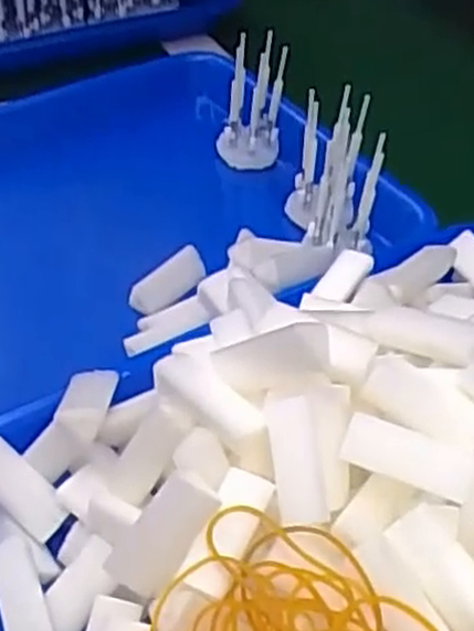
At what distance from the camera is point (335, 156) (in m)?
0.488

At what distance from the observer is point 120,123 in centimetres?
60.5

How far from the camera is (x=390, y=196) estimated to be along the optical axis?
49.3cm

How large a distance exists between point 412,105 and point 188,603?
753 millimetres

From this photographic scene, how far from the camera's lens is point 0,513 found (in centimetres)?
33.5

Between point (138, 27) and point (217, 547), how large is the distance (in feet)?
1.555

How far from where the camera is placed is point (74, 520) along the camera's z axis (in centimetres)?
33.7

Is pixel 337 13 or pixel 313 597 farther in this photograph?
pixel 337 13

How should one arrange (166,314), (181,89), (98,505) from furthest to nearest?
(181,89)
(166,314)
(98,505)

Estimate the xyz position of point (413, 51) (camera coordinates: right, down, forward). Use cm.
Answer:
(16.4, -24.7, 84.5)

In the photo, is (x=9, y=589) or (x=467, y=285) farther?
(x=467, y=285)

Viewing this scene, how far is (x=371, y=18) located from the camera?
79.8 centimetres

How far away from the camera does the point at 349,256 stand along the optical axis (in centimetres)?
42.1

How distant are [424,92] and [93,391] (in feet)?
2.161

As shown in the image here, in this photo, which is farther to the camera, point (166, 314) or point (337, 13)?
point (337, 13)

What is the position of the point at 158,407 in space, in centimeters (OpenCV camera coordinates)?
(-3.1, 3.6, 32.7)

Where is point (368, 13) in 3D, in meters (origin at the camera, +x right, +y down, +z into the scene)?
(0.114, -0.266, 0.796)

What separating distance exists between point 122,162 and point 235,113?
12.3 cm

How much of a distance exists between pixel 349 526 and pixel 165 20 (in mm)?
466

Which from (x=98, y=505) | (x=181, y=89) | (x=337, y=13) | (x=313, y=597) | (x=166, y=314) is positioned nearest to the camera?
(x=313, y=597)

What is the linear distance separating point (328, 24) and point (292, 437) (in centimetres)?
59.8

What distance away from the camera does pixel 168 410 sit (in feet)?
1.062

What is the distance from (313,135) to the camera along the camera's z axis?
1.595 feet
